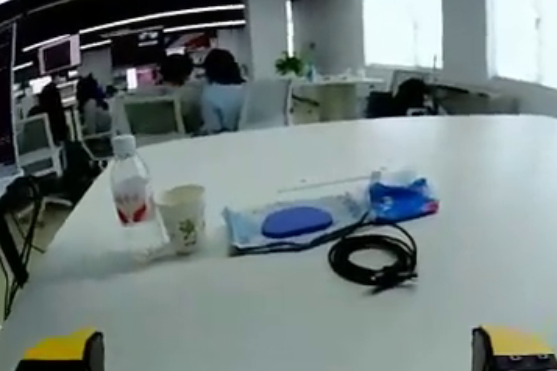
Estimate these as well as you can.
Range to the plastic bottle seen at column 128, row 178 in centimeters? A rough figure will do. 40 centimeters
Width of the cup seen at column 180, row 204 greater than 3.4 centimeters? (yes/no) yes
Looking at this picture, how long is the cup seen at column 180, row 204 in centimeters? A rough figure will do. 10 centimeters
